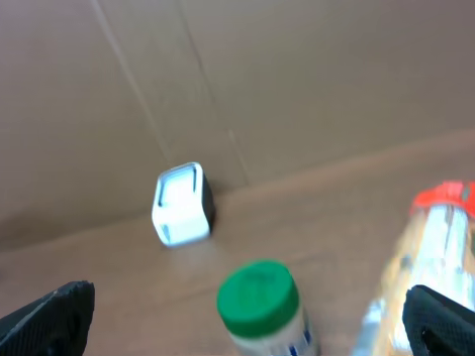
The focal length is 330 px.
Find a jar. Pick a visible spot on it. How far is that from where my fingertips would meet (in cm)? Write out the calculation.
Where the fingertips would meet: pixel (248, 300), depth ≈ 9.5 cm
Jar: pixel (262, 312), depth ≈ 23.8 cm
Ahead = object depth - fingertip depth = 23.8 - 9.5 = 14.3 cm
Right of the fingertips ≈ 1.0 cm
Down from the fingertips ≈ 6.1 cm
Straight-line distance = √(ahead² + right² + down²) = √(14.3² + 1.0² + 6.1²) = 15.6 cm
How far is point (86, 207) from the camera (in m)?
0.765
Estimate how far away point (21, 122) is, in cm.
68.5
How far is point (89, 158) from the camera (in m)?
0.699
